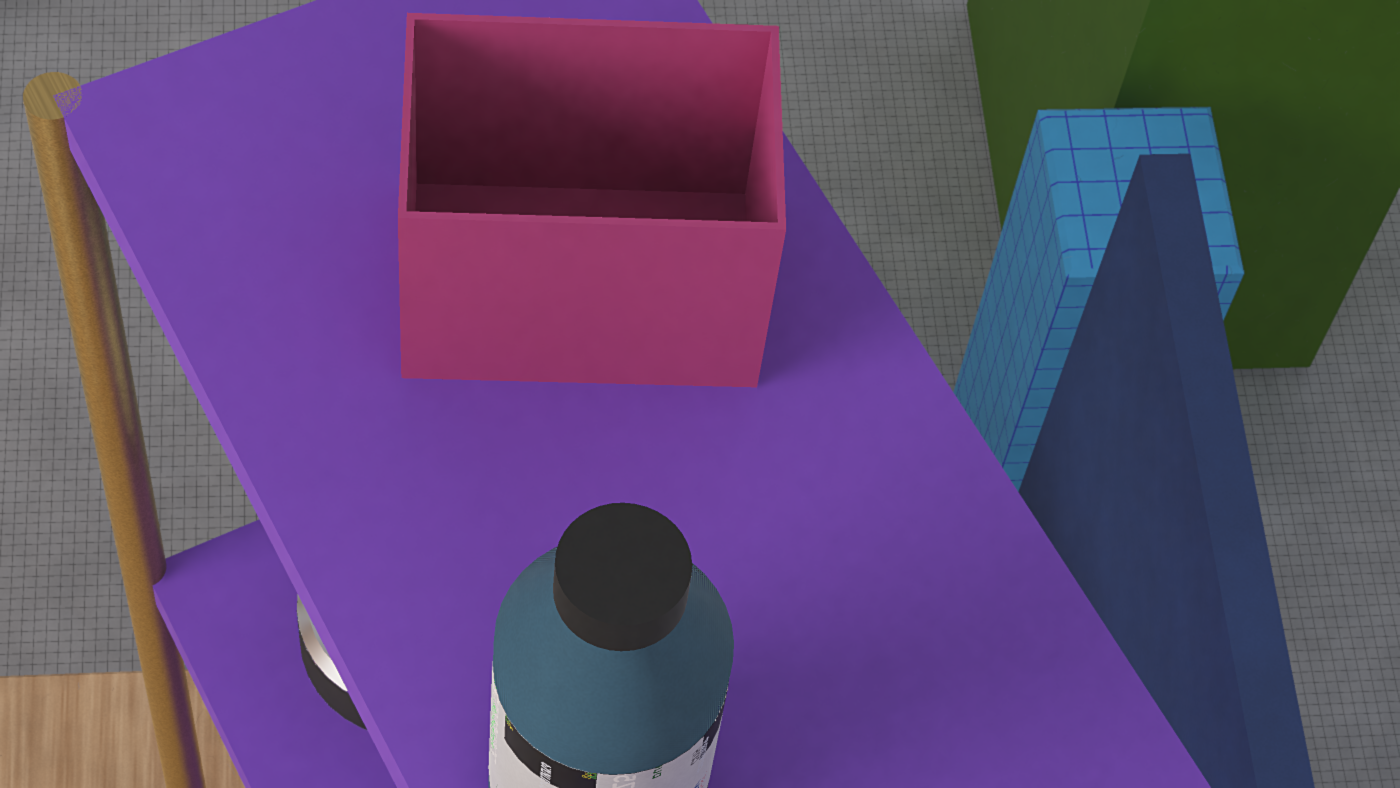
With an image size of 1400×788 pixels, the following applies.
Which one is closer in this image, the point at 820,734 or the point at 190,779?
the point at 820,734

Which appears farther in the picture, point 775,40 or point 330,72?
point 330,72

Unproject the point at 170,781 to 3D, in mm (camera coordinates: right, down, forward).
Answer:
(-229, 168, 1257)

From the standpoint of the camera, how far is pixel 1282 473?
236.1cm

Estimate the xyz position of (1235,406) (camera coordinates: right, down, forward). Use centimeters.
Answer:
(19.6, 0.5, 106.2)

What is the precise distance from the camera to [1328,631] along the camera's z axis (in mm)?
2291

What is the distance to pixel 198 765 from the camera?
1253 mm

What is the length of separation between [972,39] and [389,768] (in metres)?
1.87

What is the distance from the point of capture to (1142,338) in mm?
1120

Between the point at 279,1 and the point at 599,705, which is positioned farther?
the point at 279,1

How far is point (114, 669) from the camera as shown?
219.4cm

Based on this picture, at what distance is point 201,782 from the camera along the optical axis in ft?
4.16

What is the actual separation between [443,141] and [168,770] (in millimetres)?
517

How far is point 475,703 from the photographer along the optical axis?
29.65 inches

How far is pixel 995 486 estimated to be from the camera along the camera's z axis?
798 mm

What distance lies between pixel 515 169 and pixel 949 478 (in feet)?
0.50

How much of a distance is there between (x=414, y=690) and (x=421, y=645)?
0.01 meters
